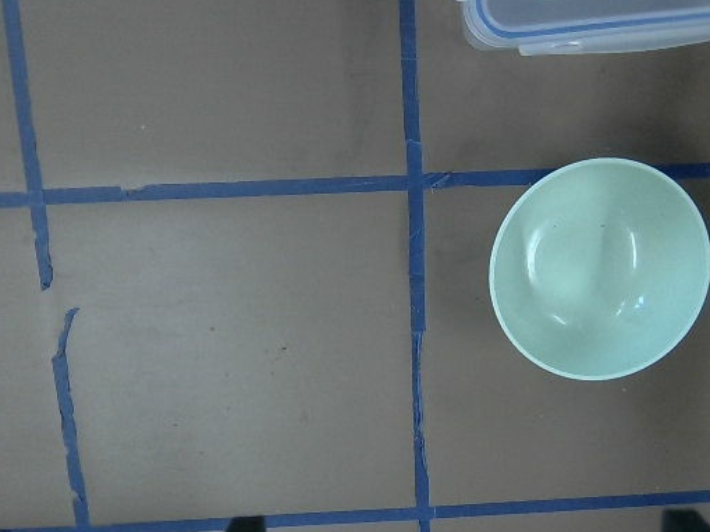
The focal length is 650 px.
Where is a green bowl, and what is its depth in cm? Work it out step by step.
Location: (602, 258)
Opposite edges: (600, 159), (600, 379)
Span in the image = 379 - 159 = 220 px
True span ≈ 13.6 cm
Depth = focal length · true span / span in the image = 650 · 13.6 / 220 = 40.2 cm
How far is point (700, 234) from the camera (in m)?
0.39
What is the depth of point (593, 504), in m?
0.49
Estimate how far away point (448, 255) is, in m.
0.44
